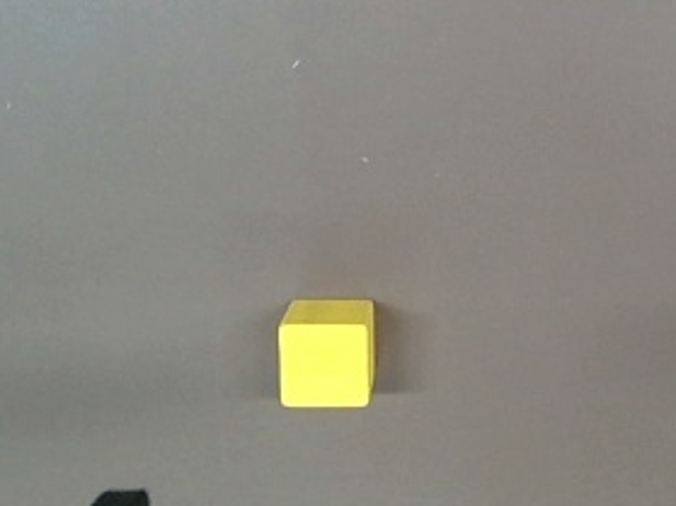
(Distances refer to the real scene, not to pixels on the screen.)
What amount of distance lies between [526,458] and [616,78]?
0.244 meters

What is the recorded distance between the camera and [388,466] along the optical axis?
606 millimetres

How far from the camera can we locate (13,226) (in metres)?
0.603

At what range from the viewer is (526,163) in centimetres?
54.0

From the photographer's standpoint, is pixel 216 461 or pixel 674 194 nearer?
pixel 674 194

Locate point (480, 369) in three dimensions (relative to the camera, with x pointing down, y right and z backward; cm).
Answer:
(7.1, 8.9, -57.9)

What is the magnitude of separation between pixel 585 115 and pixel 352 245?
0.521 feet

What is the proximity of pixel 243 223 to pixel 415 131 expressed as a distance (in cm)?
11.8

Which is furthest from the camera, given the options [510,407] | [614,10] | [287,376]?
[510,407]

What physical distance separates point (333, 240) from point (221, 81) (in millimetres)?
114

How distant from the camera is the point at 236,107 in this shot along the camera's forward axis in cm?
56.1

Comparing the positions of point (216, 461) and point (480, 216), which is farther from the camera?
point (216, 461)

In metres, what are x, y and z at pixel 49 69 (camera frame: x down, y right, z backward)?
(-0.108, -0.165, -0.573)

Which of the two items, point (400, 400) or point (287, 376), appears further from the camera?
point (400, 400)

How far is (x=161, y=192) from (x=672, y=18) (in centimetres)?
31.7

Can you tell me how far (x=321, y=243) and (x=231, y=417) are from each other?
0.128 m

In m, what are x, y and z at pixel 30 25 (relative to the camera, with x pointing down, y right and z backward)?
(-0.133, -0.175, -0.568)

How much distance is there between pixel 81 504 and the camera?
0.647 m

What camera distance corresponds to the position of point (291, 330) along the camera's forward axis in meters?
0.543

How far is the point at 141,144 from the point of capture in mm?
576

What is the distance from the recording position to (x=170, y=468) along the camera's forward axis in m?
0.630

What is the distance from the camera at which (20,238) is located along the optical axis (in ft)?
1.983

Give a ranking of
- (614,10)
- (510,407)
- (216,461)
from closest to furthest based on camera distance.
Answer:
(614,10), (510,407), (216,461)
